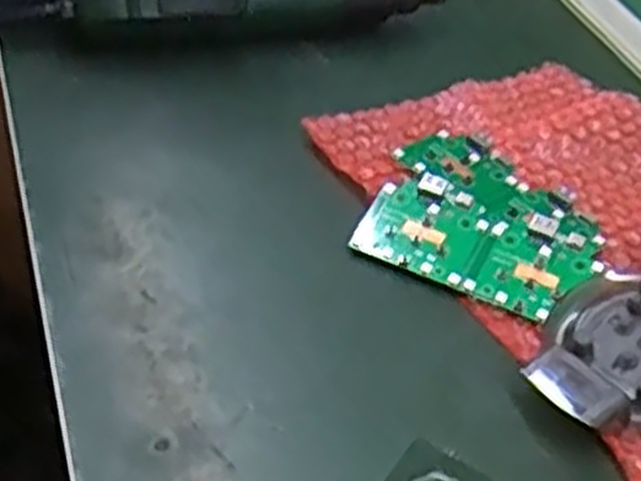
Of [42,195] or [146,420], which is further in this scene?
[42,195]

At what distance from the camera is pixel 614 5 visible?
69.2 centimetres

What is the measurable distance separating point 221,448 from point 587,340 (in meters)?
0.17

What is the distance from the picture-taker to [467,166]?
0.52 meters

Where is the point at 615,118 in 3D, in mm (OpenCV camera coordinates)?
(175, -72, 563)

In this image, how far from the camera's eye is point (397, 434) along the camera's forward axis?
0.39m

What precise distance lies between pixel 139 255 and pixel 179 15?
0.594 ft

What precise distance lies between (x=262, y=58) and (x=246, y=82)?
22mm

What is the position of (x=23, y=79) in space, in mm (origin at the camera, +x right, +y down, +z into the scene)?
(-169, -92, 547)

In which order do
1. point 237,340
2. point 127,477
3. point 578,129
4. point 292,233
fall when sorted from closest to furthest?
1. point 127,477
2. point 237,340
3. point 292,233
4. point 578,129

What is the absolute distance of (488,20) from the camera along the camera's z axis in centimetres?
64.6

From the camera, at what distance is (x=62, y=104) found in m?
0.54

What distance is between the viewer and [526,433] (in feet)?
1.30

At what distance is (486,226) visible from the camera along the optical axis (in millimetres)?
474

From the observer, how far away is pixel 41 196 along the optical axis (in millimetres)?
484

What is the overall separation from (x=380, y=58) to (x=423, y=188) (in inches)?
6.23

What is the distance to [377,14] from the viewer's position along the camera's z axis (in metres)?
0.62

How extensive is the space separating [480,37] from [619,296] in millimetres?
264

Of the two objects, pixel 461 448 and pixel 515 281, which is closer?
pixel 461 448

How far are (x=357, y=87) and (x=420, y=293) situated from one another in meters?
0.19

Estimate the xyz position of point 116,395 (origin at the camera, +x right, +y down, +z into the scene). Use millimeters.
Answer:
(-84, 64, 391)

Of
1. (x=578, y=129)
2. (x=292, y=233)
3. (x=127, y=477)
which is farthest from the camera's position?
(x=578, y=129)

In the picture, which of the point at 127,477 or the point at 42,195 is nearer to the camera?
the point at 127,477
